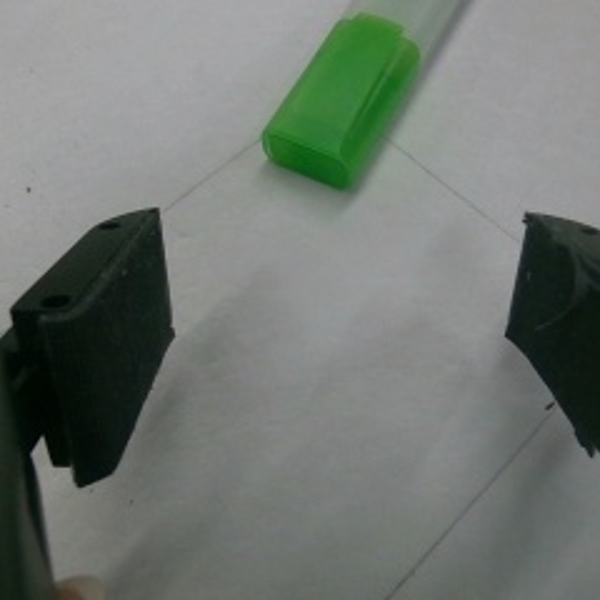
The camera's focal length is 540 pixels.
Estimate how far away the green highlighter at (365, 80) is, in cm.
13.0
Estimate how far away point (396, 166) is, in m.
0.134
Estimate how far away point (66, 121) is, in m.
0.144
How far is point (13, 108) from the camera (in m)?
0.147
